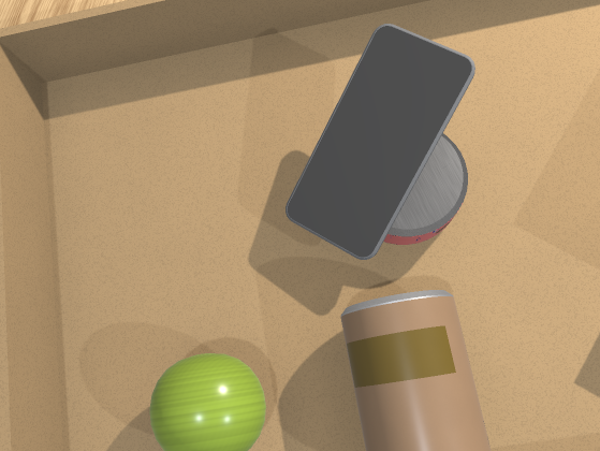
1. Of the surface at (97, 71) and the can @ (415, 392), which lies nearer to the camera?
can @ (415, 392)
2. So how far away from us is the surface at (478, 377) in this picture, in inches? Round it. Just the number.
17
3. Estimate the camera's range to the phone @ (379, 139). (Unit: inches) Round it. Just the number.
16
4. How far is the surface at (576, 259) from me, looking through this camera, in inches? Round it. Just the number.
17
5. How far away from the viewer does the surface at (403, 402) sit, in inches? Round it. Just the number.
14
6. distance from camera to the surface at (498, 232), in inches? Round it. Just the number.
18
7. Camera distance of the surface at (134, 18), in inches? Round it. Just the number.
18
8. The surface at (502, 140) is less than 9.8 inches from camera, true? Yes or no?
No.
